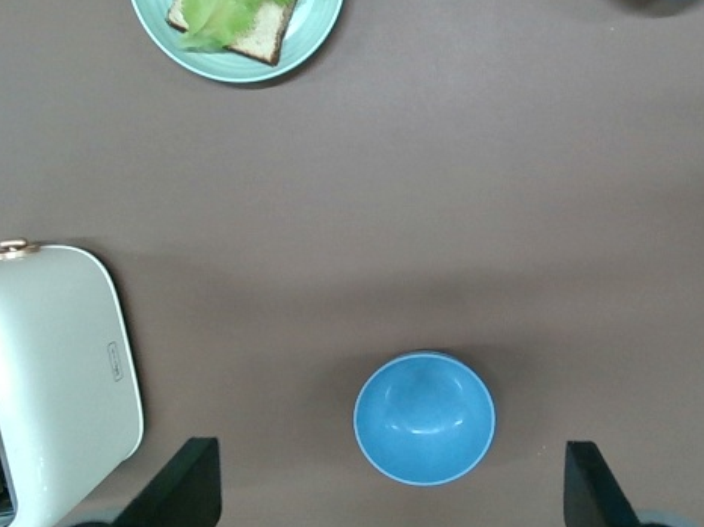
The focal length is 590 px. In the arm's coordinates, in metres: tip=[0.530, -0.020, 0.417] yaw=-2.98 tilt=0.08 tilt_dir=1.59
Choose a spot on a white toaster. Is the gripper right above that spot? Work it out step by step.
White toaster: at (43, 406)
Spot straight below the gripper: (426, 223)
Gap right in the image ~ -0.301 m
Gap up in the image ~ -0.116 m
Image right, in the arm's axes = (cos(yaw), sin(yaw)) = (cos(-2.98), sin(-2.98)) = (-0.987, -0.161)
Image up, in the arm's axes = (-sin(yaw), cos(yaw)) = (0.161, -0.987)
Move = gap right * image right + gap up * image up = -0.301 * (-0.987, -0.161) + (-0.116) * (0.161, -0.987) = (0.278, 0.163) m
Goal = tip + move = (0.530, -0.020) + (0.278, 0.163) = (0.808, 0.143) m
Length of the move = sqrt(0.278**2 + 0.163**2) = 0.322 m
Lined up (within 0.02 m)? 0.322 >= 0.02, so no
